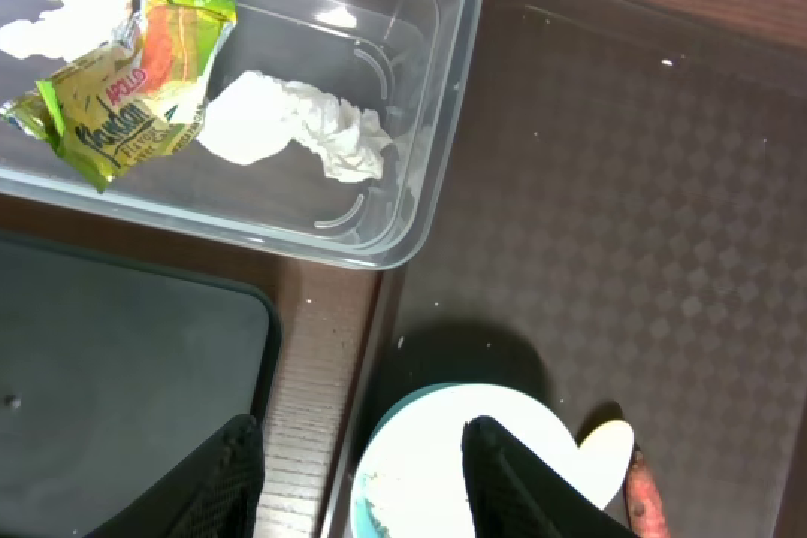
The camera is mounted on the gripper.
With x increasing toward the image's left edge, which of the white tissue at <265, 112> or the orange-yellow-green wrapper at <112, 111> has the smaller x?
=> the white tissue
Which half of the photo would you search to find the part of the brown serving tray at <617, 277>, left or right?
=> right
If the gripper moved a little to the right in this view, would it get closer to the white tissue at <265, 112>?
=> no
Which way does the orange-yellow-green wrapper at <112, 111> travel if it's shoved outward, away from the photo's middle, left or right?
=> left
